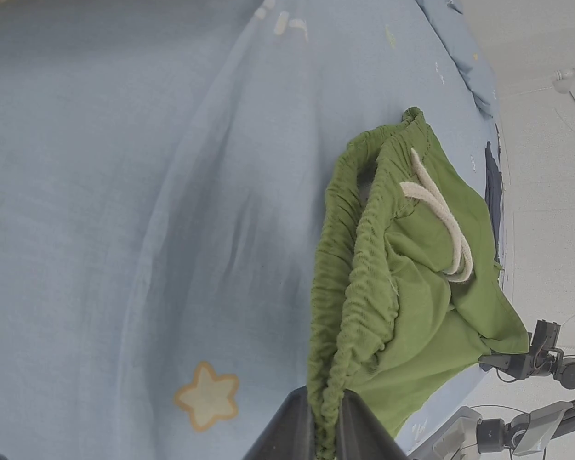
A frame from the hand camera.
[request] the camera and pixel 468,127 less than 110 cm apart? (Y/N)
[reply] Y
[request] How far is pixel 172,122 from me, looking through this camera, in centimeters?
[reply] Close to 11.0 cm.
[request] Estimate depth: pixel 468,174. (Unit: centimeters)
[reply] About 42.3 cm from the camera.
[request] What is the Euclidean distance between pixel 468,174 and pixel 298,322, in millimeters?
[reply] My estimate is 507 mm.
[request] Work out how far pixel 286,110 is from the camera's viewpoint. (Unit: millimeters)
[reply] Around 152 mm.
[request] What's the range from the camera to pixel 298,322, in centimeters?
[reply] 14.0 cm, roughly.
